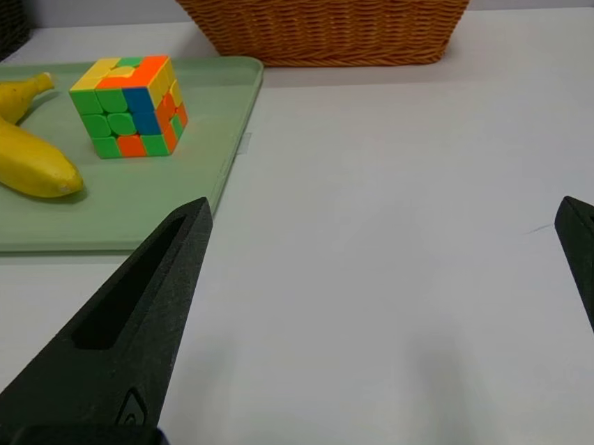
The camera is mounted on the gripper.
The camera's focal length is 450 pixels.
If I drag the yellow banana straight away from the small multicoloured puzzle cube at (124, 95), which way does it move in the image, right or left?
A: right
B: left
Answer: B: left
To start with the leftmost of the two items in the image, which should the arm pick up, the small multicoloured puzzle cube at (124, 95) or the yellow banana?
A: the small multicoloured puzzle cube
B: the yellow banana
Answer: B: the yellow banana
